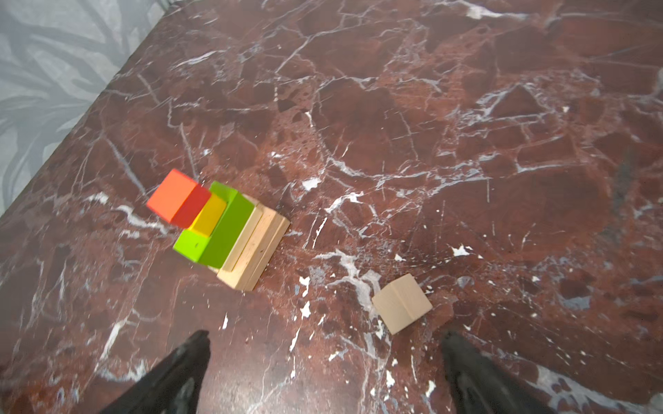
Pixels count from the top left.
<question>For the next grasp on the small plain wood cube at [402, 303], shift left or shift right?</question>
<answer>right</answer>
<question>How far must the jaws travel forward to reach the level of the lime-green bar at [222, 229] (cm)? Round it.</question>
<answer>10</answer>
<question>Lateral shift needed to align the end effector with the lime-green bar at [222, 229] (cm)? Round it.</question>
<answer>8 to the left</answer>
<question>Tell me which way, left or right, the TCP should go for the red cube at [175, 201].</question>
<answer>left</answer>
<question>If the hand keeps moving straight where it points, how far until the fingertips are level with the red cube at [175, 201] (cm)? Round it.</question>
<answer>8</answer>
<question>How much more must the gripper move forward for its fingers to be level with the small plain wood cube at [402, 303] (cm)? Round it.</question>
<answer>7</answer>
